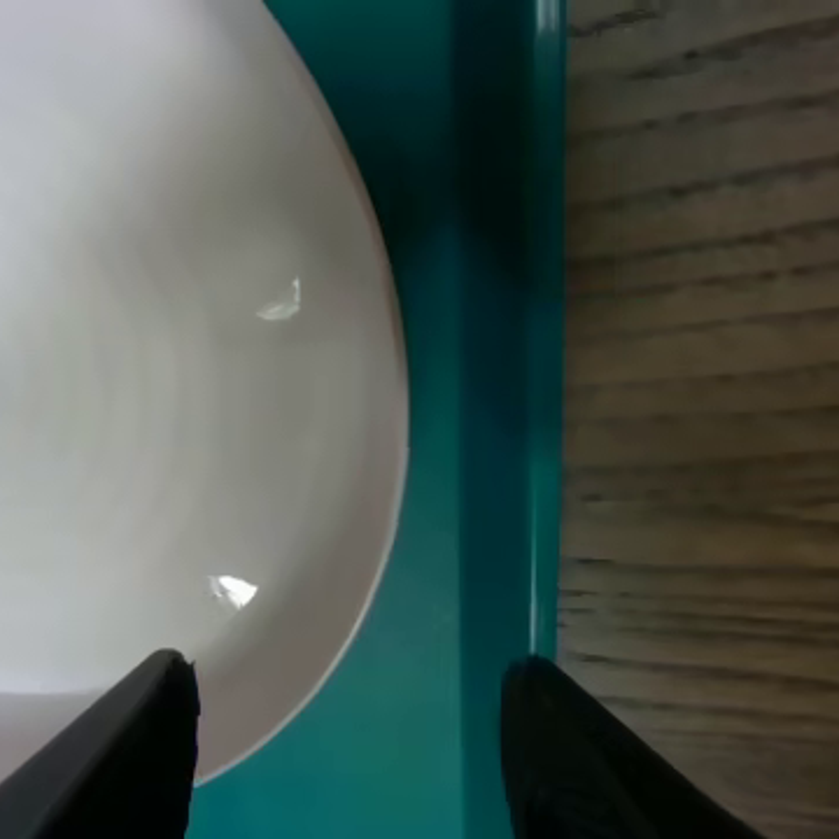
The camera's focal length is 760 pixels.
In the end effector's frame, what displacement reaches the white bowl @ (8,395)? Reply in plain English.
6.3 centimeters to the left, 1.6 centimeters up and 5.7 centimeters forward, gripper frame.
